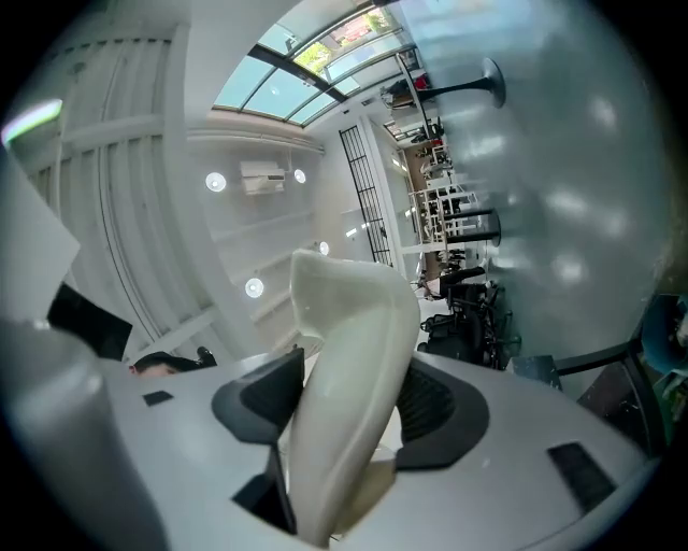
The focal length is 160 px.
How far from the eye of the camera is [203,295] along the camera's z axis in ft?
4.09

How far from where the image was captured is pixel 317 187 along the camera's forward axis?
6.46 metres

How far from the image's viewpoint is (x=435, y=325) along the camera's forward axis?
6.801ft

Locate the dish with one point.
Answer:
(349, 366)

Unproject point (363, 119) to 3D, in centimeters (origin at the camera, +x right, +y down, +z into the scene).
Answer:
(69.2, -548.0, 461.4)

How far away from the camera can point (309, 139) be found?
202.78 inches

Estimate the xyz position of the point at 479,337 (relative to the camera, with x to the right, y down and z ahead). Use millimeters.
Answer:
(1360, 669, 1289)

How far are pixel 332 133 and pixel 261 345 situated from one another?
726.4cm

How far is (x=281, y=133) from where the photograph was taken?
13.592 ft

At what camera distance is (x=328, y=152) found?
589.4 centimetres

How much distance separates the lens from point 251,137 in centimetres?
339.7

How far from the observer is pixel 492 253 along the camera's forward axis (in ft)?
6.62

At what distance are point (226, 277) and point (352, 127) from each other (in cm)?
680.9
